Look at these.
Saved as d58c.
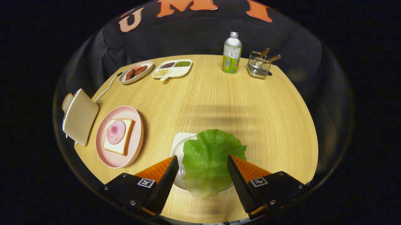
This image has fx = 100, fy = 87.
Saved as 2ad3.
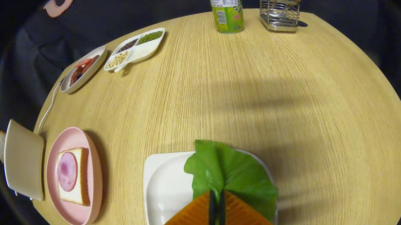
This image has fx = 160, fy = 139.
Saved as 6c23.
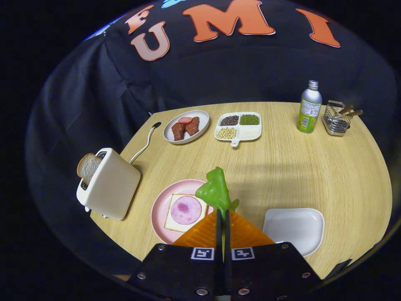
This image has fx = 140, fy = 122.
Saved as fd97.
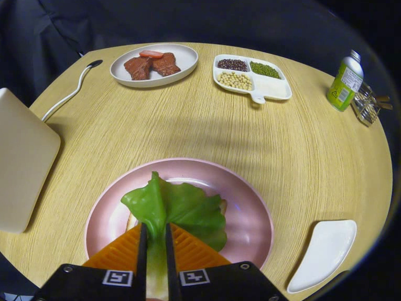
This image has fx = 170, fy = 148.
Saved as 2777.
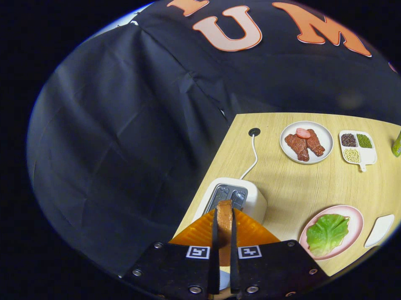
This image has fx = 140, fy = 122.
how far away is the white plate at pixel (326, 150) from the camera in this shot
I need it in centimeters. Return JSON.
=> {"answer_cm": 31.5}
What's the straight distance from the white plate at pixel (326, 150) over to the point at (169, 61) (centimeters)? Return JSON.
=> {"answer_cm": 98.8}
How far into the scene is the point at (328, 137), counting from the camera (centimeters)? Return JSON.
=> {"answer_cm": 32.6}
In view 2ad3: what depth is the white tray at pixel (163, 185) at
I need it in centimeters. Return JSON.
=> {"answer_cm": 15.8}
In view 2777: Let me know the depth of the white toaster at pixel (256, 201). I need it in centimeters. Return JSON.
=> {"answer_cm": 23.8}
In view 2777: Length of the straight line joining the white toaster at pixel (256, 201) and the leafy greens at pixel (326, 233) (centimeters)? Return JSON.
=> {"answer_cm": 24.1}
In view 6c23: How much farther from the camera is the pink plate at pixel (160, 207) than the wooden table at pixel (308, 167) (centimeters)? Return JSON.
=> {"answer_cm": 6.1}
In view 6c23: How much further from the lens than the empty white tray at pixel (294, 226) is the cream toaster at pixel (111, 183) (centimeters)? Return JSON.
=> {"answer_cm": 14.6}
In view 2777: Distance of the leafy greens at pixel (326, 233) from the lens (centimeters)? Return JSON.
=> {"answer_cm": 15.9}
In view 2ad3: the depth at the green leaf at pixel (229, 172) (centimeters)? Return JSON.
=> {"answer_cm": 13.4}
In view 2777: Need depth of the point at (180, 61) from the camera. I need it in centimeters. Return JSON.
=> {"answer_cm": 71.2}
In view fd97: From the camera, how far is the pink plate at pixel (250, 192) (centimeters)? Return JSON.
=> {"answer_cm": 18.1}
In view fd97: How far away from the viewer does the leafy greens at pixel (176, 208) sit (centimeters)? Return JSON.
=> {"answer_cm": 14.6}
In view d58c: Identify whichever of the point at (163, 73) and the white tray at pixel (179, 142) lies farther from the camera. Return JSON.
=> {"answer": "point at (163, 73)"}
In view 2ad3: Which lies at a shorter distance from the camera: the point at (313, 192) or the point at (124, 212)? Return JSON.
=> {"answer": "point at (313, 192)"}
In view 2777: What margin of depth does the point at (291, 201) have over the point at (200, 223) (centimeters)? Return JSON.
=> {"answer_cm": 20.0}
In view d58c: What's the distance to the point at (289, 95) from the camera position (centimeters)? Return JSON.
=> {"answer_cm": 29.1}
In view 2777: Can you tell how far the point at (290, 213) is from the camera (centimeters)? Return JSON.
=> {"answer_cm": 29.1}
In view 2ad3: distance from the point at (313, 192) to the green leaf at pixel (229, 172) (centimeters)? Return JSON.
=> {"answer_cm": 10.4}
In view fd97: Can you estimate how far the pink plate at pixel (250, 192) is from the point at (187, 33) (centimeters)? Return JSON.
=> {"answer_cm": 63.2}
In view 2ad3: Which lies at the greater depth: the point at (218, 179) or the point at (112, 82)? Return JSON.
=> {"answer": "point at (112, 82)"}
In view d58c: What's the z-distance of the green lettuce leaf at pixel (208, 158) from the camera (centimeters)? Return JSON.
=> {"answer_cm": 14.0}
